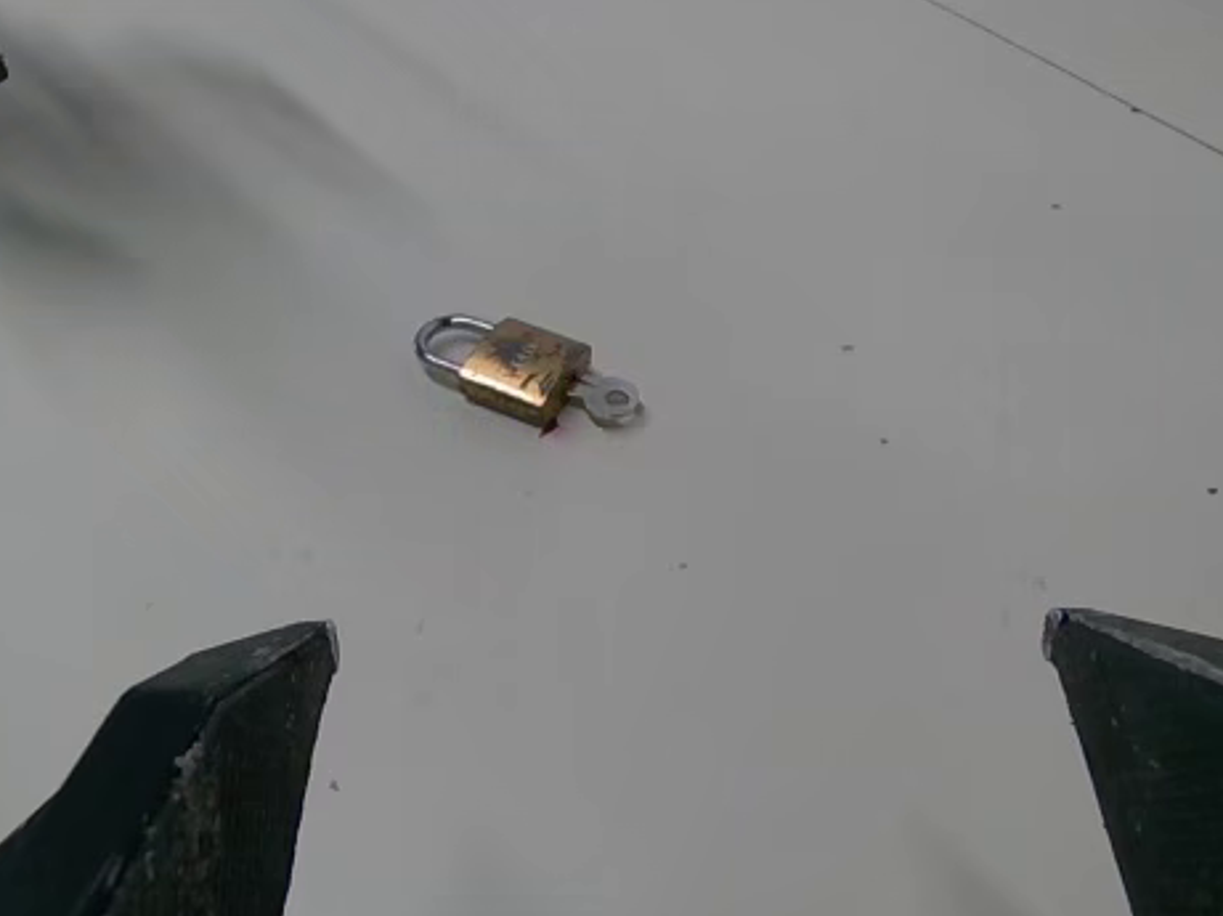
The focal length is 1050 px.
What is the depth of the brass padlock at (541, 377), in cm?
24.0
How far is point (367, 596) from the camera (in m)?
0.20
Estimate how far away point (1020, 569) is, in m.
0.20
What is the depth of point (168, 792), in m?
0.07
